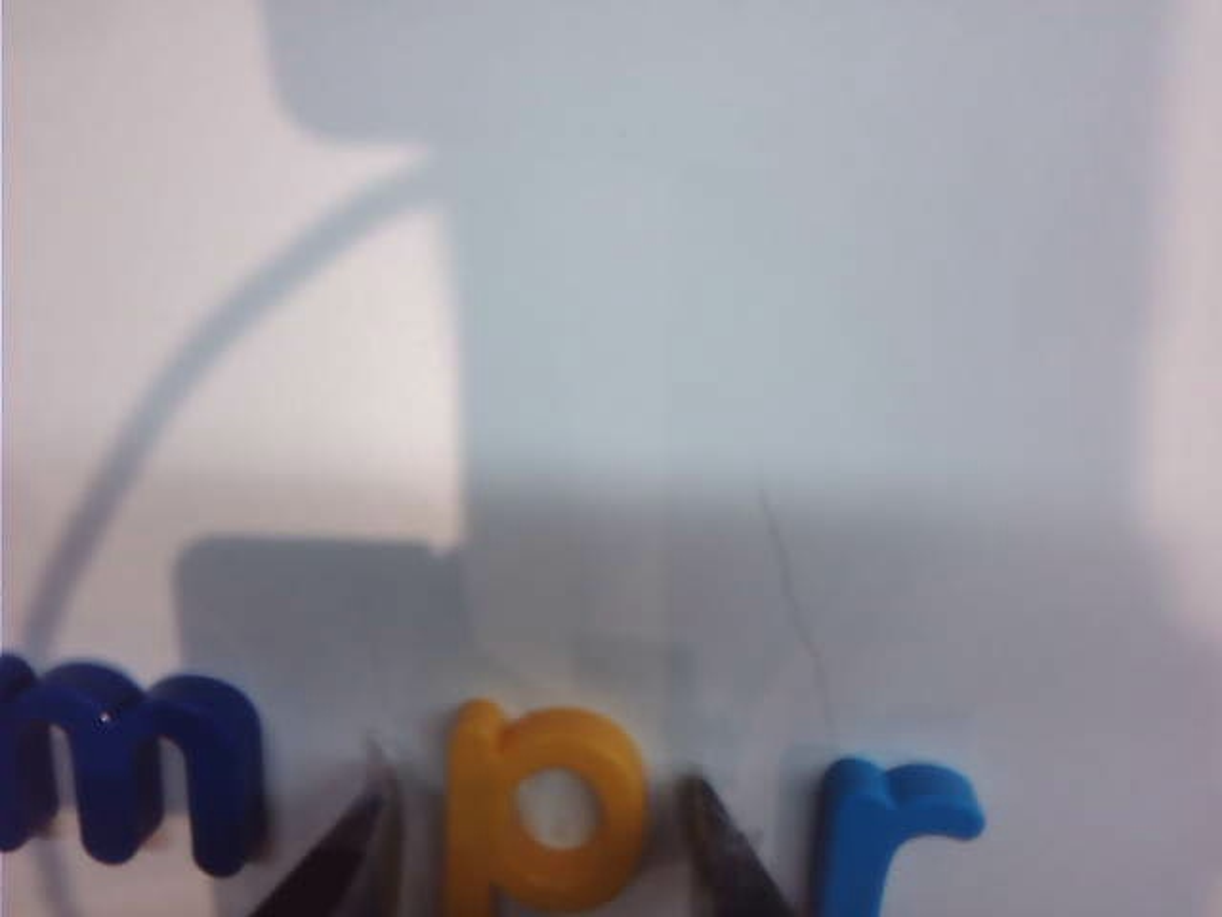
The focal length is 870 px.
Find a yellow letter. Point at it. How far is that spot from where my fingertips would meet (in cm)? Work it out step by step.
Where the fingertips would meet: at (540, 794), depth ≈ 9.6 cm
Yellow letter: at (493, 851), depth ≈ 10.0 cm
Forward = object depth − fingertip depth = 10.0 − 9.6 = 0.4 cm
Right of the fingertips ≈ -0.6 cm
Down from the fingertips ≈ 0.8 cm
Straight-line distance = √(forward² + right² + down²) = √(0.4² + (-0.6)² + 0.8²) = 1.1 cm
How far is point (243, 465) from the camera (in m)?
0.10
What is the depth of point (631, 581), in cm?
9.5
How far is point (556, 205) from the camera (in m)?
0.09
